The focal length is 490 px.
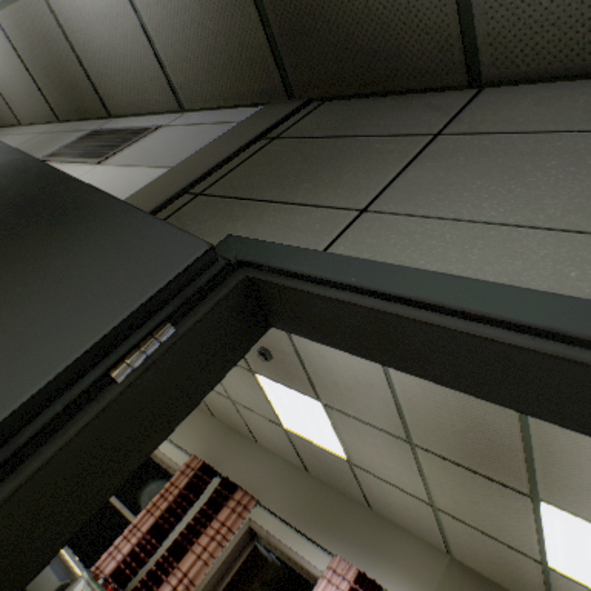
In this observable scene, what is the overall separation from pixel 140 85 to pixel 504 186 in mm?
2825

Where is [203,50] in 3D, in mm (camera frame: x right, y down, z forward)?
(-512, -1389, 2667)

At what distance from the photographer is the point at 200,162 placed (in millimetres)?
2197

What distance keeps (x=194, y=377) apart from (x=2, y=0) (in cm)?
406

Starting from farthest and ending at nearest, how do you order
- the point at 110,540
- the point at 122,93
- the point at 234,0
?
the point at 110,540 > the point at 122,93 > the point at 234,0

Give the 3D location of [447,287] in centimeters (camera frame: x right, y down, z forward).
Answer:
(32, -2, 103)

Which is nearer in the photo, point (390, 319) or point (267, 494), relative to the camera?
point (390, 319)

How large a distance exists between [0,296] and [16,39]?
376cm

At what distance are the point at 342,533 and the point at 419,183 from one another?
5.51 metres

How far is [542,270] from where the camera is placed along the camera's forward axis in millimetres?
1003

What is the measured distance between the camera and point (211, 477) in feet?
23.3

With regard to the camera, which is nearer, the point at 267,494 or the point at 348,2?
the point at 348,2

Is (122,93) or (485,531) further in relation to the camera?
(485,531)

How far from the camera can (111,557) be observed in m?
6.62

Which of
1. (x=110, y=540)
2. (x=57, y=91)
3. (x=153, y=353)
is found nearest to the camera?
(x=153, y=353)

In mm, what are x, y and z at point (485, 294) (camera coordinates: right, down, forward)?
(380, -5, 973)

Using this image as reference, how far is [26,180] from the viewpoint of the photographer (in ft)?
5.54

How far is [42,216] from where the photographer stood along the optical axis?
1.54 meters

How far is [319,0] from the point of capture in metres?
2.02

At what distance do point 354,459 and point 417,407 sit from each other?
1.81 m

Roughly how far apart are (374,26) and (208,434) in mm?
6953

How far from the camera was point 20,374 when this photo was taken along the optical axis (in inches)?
44.6

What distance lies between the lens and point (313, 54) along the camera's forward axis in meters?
2.23
